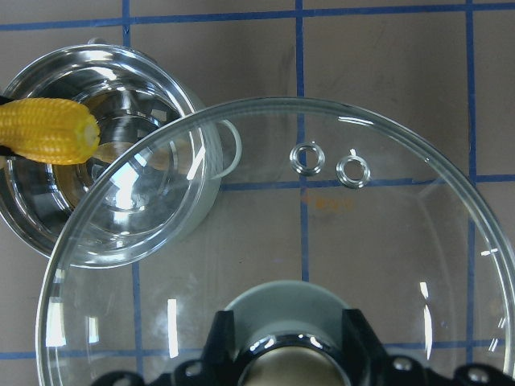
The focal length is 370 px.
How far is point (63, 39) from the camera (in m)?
0.52
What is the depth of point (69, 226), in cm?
18.2
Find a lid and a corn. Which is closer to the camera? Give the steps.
Lid: at (335, 200), depth ≈ 48.9 cm
Corn: at (49, 130), depth ≈ 31.1 cm
Compare the depths: 31.1 < 48.9
Answer: corn
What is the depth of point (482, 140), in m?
0.51
